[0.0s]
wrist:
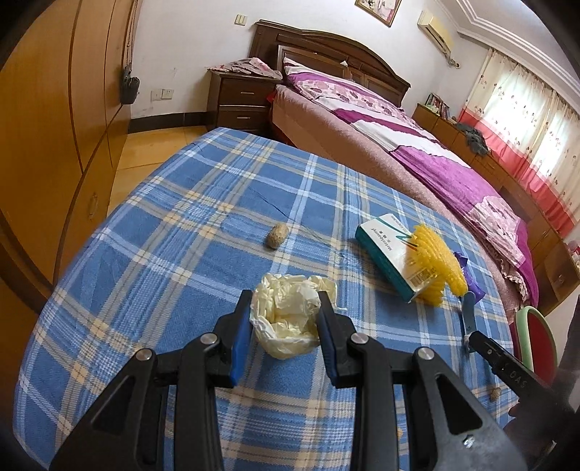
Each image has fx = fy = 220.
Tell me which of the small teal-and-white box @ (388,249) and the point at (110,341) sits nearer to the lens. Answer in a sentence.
Of the point at (110,341) and the small teal-and-white box @ (388,249), the one nearer the lens is the point at (110,341).

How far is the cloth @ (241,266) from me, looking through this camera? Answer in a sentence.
The range from the camera to the cloth @ (241,266) is 17.1 cm.

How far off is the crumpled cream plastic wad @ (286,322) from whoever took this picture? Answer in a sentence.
From the viewpoint of this photo, the crumpled cream plastic wad @ (286,322) is 10.2 cm away.

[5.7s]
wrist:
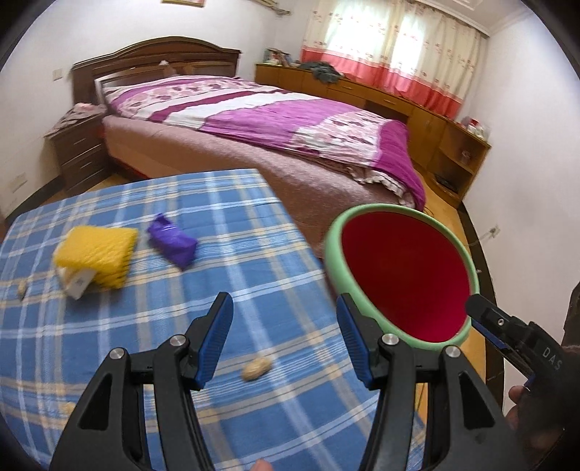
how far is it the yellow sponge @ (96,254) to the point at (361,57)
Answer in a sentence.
The real-world distance between the yellow sponge @ (96,254) and the point at (361,57) is approximately 350.0 cm.

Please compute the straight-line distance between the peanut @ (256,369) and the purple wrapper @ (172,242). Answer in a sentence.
Measured in 3D, the distance from the peanut @ (256,369) to the purple wrapper @ (172,242) is 15.7 cm.

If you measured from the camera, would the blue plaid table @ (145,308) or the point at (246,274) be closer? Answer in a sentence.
Of the blue plaid table @ (145,308) and the point at (246,274), the lower depth value goes to the blue plaid table @ (145,308).

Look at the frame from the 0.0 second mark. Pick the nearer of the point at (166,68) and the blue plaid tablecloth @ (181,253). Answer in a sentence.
Weighing the point at (166,68) against the blue plaid tablecloth @ (181,253) for camera distance, the nearer is the blue plaid tablecloth @ (181,253).

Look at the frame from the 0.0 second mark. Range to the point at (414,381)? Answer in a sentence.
Measured from the camera, the point at (414,381) is 5.6 cm away.

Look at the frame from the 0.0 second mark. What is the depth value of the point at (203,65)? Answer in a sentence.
The camera sees the point at (203,65) at a depth of 120.4 cm.

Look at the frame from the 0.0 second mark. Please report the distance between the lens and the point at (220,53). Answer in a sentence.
The camera depth at the point at (220,53) is 118.8 cm.

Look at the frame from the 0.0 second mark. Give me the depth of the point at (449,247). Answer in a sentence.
The point at (449,247) has a depth from the camera of 29.2 cm.

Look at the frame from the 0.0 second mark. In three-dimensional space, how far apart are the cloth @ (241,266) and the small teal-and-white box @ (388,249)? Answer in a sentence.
As the crow flies, the cloth @ (241,266) to the small teal-and-white box @ (388,249) is 13.2 cm.

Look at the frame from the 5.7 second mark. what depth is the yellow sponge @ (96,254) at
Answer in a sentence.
The camera depth at the yellow sponge @ (96,254) is 15.4 cm.

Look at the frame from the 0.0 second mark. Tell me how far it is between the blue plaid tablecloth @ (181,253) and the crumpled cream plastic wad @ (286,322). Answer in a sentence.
The real-world distance between the blue plaid tablecloth @ (181,253) and the crumpled cream plastic wad @ (286,322) is approximately 10.6 cm.

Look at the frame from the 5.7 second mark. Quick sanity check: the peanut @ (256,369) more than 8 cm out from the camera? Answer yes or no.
yes

